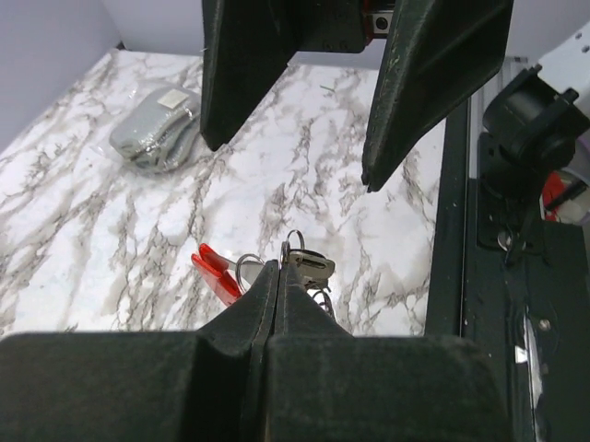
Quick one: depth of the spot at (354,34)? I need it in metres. Approx. 0.167 m
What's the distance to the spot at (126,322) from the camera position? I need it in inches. Approx. 16.0 in
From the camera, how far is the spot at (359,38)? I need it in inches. Approx. 6.6 in
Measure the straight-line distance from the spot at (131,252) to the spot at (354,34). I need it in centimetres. Approx. 40.0 cm
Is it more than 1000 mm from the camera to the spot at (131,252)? No
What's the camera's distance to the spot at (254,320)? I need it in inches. Approx. 3.4 in
